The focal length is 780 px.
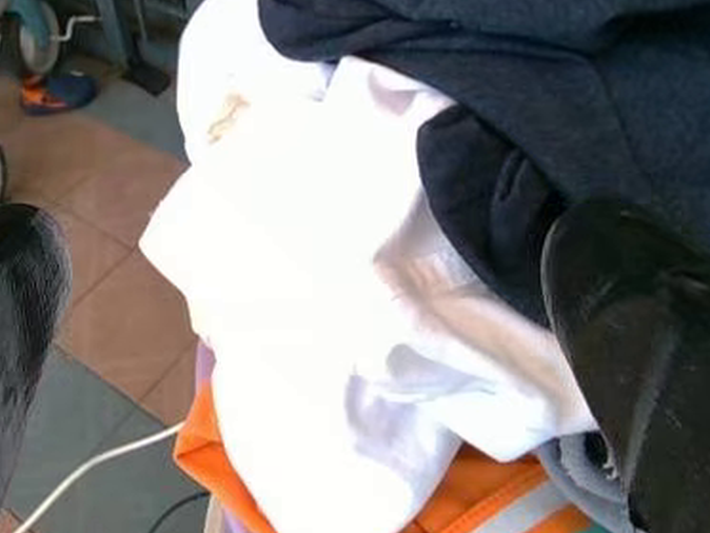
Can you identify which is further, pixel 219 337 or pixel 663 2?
pixel 219 337

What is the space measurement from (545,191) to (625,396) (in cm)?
11.9

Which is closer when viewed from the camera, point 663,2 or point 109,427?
point 663,2

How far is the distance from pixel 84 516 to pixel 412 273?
0.784 meters

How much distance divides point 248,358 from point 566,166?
0.123 meters

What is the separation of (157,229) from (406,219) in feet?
0.447

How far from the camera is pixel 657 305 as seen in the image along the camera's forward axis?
7.9 centimetres

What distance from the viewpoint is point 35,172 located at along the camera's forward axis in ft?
3.621

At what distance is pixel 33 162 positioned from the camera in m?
1.117

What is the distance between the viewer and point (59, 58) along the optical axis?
1241mm

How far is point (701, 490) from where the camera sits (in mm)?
75

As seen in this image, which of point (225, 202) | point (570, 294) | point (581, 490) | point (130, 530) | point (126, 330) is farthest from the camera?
point (126, 330)

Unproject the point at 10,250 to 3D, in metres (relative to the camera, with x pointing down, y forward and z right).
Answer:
(-0.002, 0.080, -0.037)

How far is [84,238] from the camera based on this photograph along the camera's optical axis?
40.93 inches

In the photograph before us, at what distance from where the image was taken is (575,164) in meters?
0.198

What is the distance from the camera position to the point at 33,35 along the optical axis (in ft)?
3.796

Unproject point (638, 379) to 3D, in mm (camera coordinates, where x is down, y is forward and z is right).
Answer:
(11, 83, 29)

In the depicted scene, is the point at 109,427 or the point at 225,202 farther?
the point at 109,427

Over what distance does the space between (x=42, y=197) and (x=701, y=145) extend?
1031 millimetres

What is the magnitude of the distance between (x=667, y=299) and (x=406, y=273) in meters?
0.119

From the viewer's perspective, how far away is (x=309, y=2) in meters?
0.214

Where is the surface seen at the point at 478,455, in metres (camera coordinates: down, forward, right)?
(0.057, 0.244, 0.037)

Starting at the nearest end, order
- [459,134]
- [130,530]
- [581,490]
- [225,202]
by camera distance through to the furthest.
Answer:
1. [459,134]
2. [581,490]
3. [225,202]
4. [130,530]
